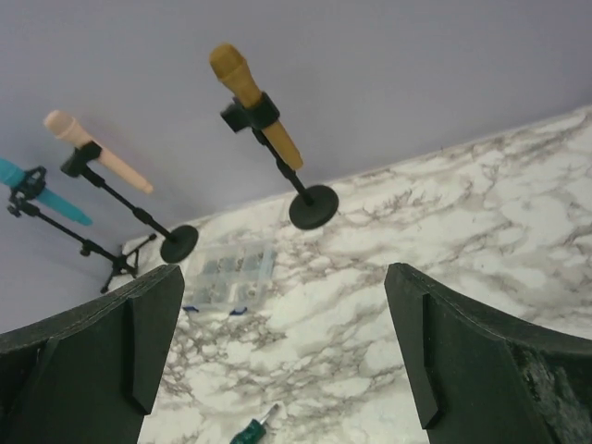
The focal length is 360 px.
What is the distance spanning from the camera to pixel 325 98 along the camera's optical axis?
2.077 feet

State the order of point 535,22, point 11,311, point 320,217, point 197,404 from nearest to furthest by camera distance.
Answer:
point 535,22
point 197,404
point 320,217
point 11,311

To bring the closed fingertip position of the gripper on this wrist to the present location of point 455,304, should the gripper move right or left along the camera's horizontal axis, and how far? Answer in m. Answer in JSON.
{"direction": "right", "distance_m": 0.047}

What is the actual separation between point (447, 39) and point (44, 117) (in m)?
0.74

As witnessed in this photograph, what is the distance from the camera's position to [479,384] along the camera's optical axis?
7.4cm

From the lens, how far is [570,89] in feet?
1.95

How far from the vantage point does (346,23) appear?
0.53 meters

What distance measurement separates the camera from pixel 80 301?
915mm

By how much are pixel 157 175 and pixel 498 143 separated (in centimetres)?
70.1

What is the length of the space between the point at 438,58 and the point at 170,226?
0.75 meters

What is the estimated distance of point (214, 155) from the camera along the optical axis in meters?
0.76

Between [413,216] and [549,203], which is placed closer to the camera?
[549,203]

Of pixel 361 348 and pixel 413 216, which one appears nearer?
pixel 361 348

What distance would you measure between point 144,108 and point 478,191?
617 mm

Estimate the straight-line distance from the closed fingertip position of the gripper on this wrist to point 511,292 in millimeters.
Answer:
473

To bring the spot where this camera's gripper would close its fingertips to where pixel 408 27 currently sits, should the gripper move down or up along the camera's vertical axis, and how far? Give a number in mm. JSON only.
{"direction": "up", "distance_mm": 307}

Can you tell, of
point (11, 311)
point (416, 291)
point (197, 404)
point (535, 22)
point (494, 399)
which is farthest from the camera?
point (11, 311)

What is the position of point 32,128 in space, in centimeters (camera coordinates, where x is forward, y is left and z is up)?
(72.0, 53.3, 19.2)

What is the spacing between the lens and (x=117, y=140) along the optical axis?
73.9 cm

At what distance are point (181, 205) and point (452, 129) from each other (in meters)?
0.64

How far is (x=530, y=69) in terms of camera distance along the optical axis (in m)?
0.57

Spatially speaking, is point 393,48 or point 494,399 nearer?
point 494,399

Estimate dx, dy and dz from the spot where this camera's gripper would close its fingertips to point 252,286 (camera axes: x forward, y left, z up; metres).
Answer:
(0.569, 0.086, -0.103)

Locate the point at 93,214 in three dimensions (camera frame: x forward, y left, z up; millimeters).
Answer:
(952, 540, 26)

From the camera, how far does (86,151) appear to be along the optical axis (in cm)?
68.9

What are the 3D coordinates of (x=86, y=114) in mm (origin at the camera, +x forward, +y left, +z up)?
(689, 406, 210)

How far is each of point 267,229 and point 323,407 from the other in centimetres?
38.3
